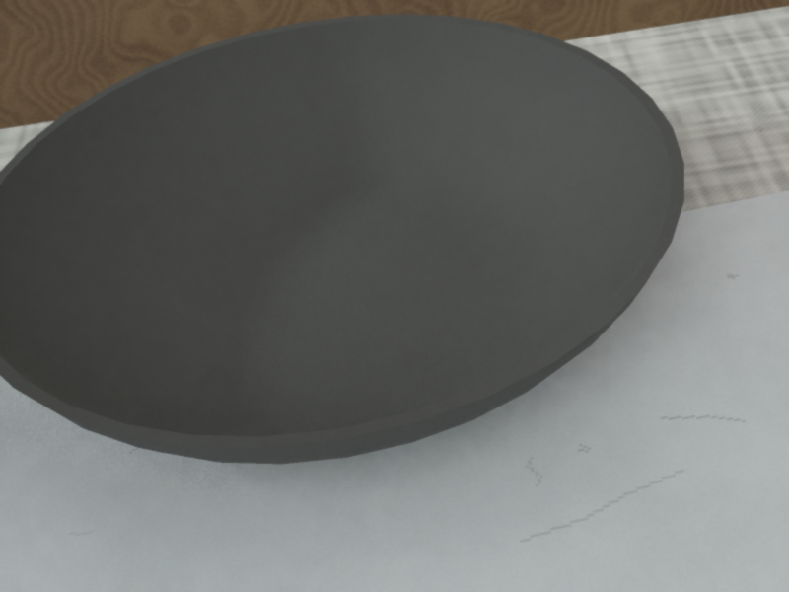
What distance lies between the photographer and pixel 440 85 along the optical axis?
383mm

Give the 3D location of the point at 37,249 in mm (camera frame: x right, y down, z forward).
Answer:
(-90, -12, 344)

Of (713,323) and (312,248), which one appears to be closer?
(713,323)

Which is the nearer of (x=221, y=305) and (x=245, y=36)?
(x=221, y=305)

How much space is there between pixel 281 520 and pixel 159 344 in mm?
67

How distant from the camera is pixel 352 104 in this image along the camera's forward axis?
1.276ft

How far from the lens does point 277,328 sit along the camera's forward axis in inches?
13.21

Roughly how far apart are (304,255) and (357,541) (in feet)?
0.321

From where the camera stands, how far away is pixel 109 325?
13.28 inches

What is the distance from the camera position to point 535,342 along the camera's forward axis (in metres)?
0.310

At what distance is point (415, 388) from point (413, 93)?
107mm

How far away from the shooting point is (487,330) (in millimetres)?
325

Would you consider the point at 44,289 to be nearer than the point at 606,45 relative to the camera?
Yes

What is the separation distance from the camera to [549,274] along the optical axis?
0.332 metres

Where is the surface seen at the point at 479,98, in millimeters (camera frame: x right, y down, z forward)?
(24, -55, 377)

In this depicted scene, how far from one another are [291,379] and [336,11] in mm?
454

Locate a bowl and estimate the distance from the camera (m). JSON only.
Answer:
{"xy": [329, 236], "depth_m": 0.363}

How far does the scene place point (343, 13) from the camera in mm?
740
